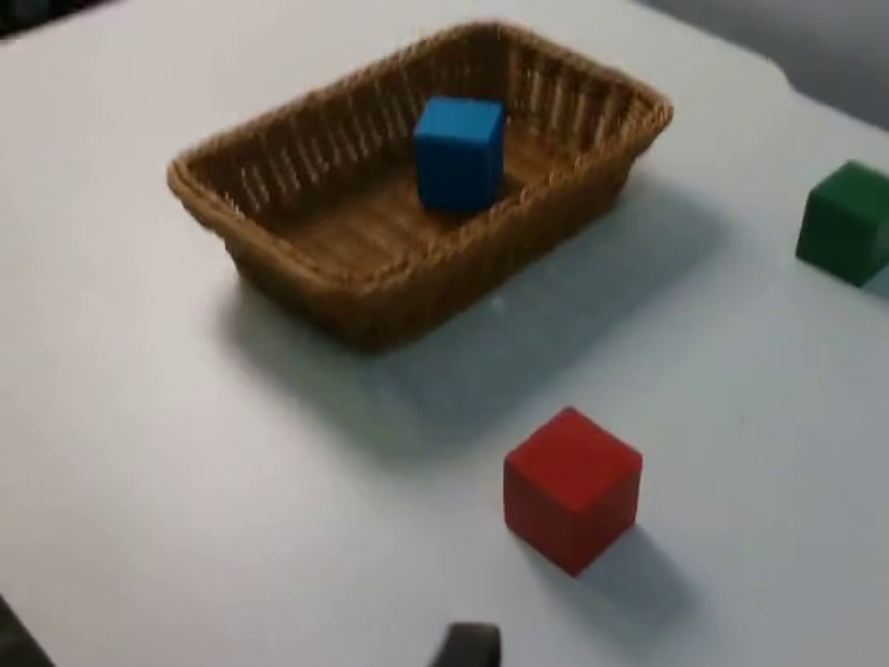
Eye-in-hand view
**would the blue cube at <457, 151> be more than 0.024 m across
Write 1 for yes and 0 for no.**
1

**Which one is farther, camera-wise: the blue cube at <457, 151> or the white table at <795, 497>? Tell me briefly.**
The blue cube.

**Which of these is closer to the viewer: the green cube at <855, 220> or the red cube at <571, 489>? Answer in a sentence.**
It's the red cube.

